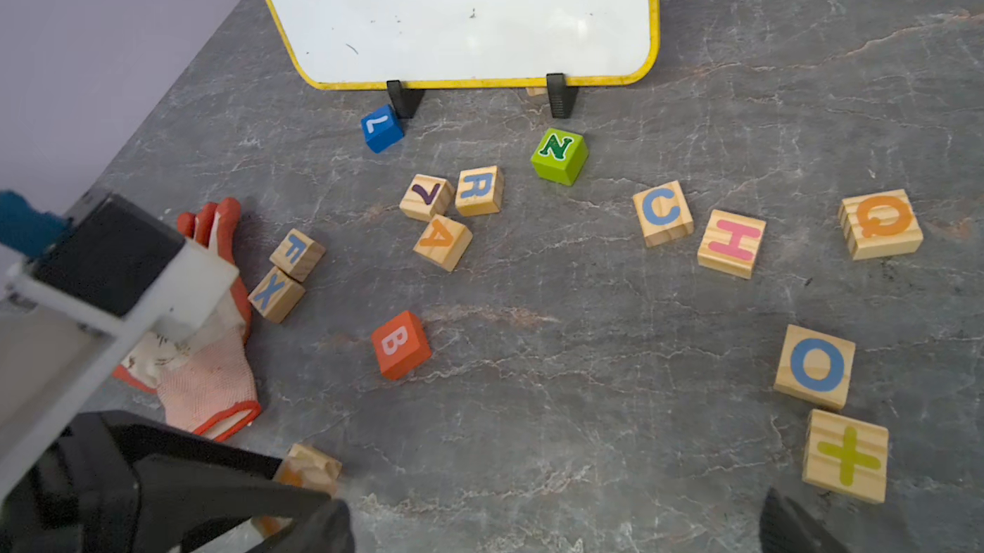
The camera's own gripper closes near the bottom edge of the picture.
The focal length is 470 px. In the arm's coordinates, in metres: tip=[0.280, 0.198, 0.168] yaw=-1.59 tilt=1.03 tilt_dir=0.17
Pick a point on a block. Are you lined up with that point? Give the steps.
Block: at (443, 240)
Where the gripper would land if lowered vertically: (654, 549)
Gap right in the image: about -0.124 m
Gap up in the image: about 0.173 m
Image right, in the arm's axes = (cos(yaw), sin(yaw)) = (cos(-1.59), sin(-1.59)) = (-0.019, -1.000)
Image up, in the arm's axes = (-sin(yaw), cos(yaw)) = (1.000, -0.019)
Move = gap right * image right + gap up * image up = -0.124 * (-0.019, -1.000) + 0.173 * (1.000, -0.019) = (0.175, 0.121) m
New position = tip + move = (0.280, 0.198) + (0.175, 0.121) = (0.455, 0.319) m
Distance to move = sqrt(0.175^2 + 0.121^2) = 0.213 m
Lined up (within 0.02 m)? 0.213 >= 0.02, so no
